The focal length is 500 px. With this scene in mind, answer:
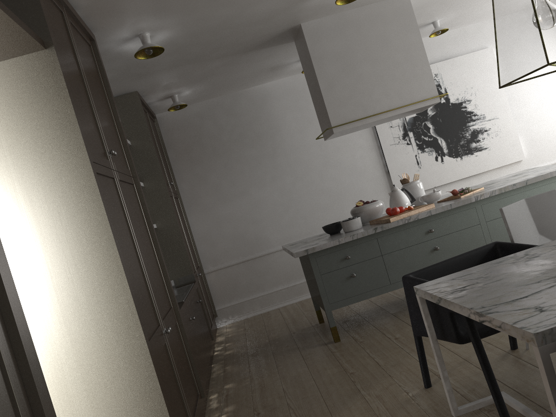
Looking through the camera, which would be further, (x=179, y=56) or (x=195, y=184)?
(x=195, y=184)

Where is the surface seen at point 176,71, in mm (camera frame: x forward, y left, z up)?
(4166, 841, 1129)

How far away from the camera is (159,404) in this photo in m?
1.98

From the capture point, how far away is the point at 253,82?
5.30m

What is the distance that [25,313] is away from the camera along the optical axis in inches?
76.4

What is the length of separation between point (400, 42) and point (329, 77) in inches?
25.1

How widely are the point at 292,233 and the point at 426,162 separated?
1.69 m

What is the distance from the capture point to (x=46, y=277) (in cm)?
195

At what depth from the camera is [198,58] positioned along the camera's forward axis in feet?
13.1

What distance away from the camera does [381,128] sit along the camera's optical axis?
556 centimetres

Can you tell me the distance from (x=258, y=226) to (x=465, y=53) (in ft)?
9.97

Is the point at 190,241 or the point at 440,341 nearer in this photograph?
the point at 440,341

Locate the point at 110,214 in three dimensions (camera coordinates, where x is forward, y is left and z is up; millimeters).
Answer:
(2167, 723, -26)

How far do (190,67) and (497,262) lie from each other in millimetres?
2956

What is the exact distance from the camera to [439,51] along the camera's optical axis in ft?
18.6

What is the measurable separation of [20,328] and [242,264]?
4.46 meters

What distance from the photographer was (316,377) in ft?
10.1

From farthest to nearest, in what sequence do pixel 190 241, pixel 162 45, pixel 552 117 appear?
1. pixel 552 117
2. pixel 190 241
3. pixel 162 45

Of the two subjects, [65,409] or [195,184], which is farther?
[195,184]

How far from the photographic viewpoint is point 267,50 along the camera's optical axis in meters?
4.36

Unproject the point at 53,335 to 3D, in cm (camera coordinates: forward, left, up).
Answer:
(195, 87, -49)

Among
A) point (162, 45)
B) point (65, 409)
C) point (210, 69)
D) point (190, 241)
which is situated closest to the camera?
point (65, 409)

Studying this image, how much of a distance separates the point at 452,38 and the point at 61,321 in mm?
5228
